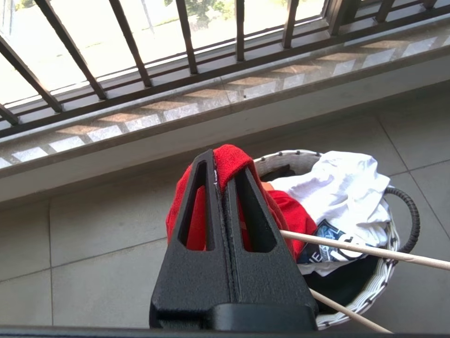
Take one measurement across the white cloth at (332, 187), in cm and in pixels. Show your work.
Real size ≈ 15.2 cm
Endpoints: (326, 221), (340, 151)
Size in the image = √((340 − 326)² + (221 − 151)²) = 71 px
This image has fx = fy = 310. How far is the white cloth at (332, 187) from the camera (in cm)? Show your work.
Depth = focal length × real size ÷ size in the image = 310 × 15.2 ÷ 71 = 66.4 cm
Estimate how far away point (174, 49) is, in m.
0.793
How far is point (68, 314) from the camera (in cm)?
95.4
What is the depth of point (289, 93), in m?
0.836
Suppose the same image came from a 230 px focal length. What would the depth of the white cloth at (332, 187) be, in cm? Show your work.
Depth = focal length × real size ÷ size in the image = 230 × 15.2 ÷ 71 = 49.2 cm
